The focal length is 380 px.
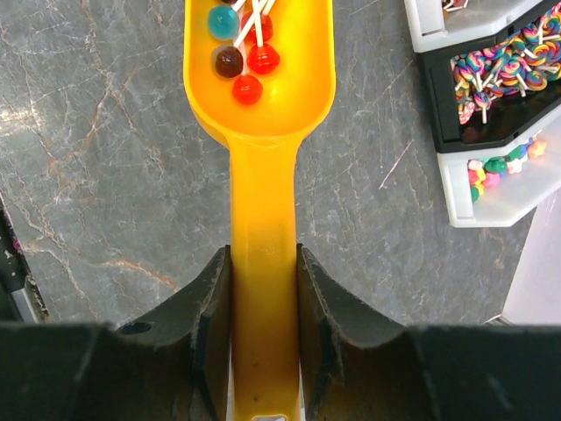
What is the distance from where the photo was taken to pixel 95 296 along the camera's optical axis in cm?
35.0

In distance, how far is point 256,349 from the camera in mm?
120

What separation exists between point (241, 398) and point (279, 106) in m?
0.112

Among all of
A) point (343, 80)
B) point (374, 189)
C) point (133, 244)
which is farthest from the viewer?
point (374, 189)

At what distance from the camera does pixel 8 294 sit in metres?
0.313

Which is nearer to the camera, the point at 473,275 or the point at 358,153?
the point at 358,153

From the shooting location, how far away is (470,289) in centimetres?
64.7

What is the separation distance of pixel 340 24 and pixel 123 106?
20.6 centimetres

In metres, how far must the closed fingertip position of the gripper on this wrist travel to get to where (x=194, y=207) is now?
0.223

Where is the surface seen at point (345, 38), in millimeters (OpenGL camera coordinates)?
(61, 161, -355)

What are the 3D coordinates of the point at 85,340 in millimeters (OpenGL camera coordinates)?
(-17, -12, -33)

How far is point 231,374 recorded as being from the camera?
0.400ft

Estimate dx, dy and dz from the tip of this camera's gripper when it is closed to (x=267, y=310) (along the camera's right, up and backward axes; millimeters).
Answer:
(2, -15, 27)

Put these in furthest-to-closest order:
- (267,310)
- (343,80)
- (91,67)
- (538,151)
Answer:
(538,151)
(343,80)
(91,67)
(267,310)

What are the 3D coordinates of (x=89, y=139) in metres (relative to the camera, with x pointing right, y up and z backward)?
(-0.151, 0.056, -0.294)

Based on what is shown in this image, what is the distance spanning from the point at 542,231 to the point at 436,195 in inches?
11.37

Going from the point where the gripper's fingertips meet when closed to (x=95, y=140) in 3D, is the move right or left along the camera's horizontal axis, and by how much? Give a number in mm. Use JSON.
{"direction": "left", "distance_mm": 141}

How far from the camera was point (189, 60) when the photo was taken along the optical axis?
0.148 metres

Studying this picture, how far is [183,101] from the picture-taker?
314 mm

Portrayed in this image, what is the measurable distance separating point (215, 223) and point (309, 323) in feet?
0.980

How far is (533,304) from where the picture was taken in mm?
700

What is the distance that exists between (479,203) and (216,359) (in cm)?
49.9

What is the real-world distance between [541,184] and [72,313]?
55.8 cm

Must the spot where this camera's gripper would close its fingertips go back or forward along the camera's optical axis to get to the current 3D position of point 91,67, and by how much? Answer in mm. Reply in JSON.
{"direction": "forward", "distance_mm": 126}

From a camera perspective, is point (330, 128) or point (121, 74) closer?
point (121, 74)

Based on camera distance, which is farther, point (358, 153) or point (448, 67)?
point (358, 153)

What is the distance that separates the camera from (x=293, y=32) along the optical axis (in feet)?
0.545
